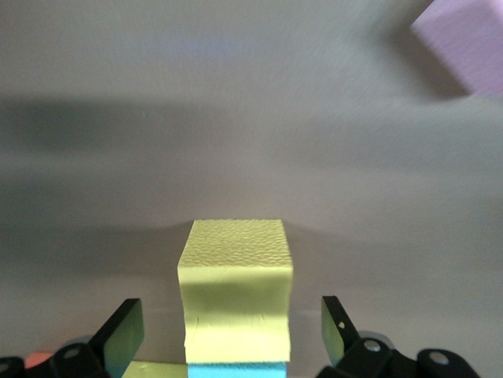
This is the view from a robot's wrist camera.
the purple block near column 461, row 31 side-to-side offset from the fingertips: right by 0.133 meters
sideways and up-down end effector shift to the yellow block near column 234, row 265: right by 0.001 meters / up by 0.024 meters
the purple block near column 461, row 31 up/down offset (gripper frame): up by 0.150 meters
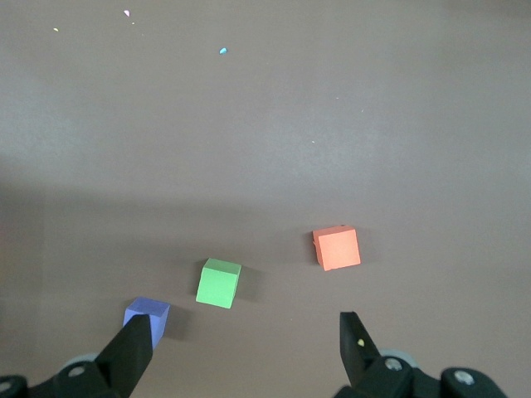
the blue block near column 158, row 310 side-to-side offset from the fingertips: left by 0.175 meters
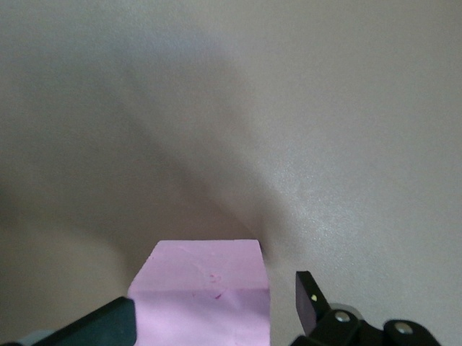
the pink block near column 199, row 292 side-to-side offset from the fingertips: left by 0.004 meters
